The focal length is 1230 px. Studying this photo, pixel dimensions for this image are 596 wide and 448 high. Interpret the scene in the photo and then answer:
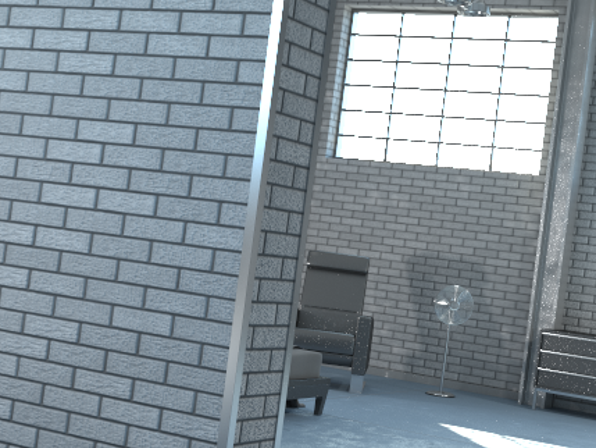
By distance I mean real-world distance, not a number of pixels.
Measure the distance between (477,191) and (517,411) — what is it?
86.4 inches

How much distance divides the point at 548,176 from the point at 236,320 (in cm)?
727

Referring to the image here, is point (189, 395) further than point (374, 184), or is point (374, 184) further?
point (374, 184)

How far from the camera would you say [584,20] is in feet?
34.7

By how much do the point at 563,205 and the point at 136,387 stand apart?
7.26 meters

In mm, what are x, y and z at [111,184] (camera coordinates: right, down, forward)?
(-587, -125, 3967)

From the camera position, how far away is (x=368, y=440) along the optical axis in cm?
748

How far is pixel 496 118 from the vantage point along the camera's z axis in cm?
1133

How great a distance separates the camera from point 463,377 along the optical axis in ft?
36.4

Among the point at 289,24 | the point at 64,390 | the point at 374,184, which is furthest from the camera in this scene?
the point at 374,184

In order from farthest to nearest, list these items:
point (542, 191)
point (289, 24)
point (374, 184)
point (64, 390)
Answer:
point (374, 184), point (542, 191), point (64, 390), point (289, 24)

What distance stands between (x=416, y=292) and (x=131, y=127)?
7693 mm

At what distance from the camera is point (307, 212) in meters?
3.93

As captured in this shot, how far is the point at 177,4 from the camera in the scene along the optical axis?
3894 millimetres

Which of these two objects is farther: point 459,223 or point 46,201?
point 459,223

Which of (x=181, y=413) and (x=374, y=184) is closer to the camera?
(x=181, y=413)

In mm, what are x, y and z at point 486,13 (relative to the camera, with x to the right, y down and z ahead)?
(1503, -1675, 9743)

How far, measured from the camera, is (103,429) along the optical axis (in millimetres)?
3909

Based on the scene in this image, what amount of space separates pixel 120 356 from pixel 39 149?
76 cm

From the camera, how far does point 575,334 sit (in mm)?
10044

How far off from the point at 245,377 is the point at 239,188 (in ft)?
1.87

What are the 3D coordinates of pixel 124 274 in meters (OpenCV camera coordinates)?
(-0.54, 0.16, 3.91)

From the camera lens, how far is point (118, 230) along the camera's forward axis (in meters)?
3.94
